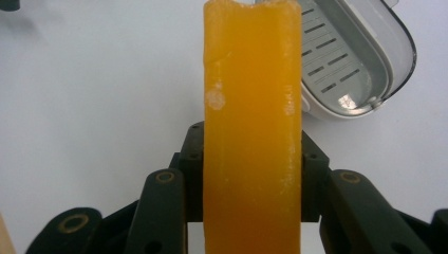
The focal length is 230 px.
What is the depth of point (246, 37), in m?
0.07
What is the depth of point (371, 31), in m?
0.18
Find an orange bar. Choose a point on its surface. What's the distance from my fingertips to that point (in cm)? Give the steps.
Where the fingertips would meet: pixel (241, 140), depth ≈ 11.2 cm
Orange bar: pixel (253, 50), depth ≈ 6.8 cm
Ahead = object depth - fingertip depth = 6.8 - 11.2 = -4.4 cm
Right of the fingertips ≈ 0.0 cm
Down from the fingertips ≈ -2.9 cm
Total distance = √(ahead² + right² + down²) = √((-4.4)² + 0.0² + (-2.9)²) = 5.3 cm
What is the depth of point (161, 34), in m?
0.22
